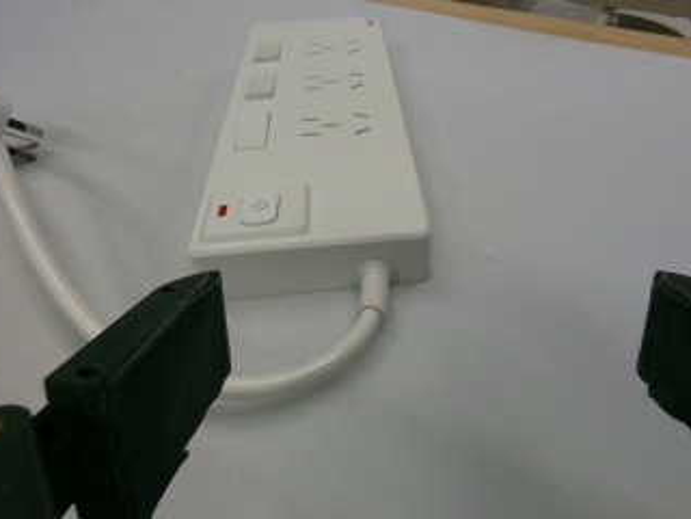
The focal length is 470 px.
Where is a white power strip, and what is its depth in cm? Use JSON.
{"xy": [312, 206], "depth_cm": 17.6}
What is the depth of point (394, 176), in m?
0.187
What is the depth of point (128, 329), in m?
0.069
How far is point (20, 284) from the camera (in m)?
0.184
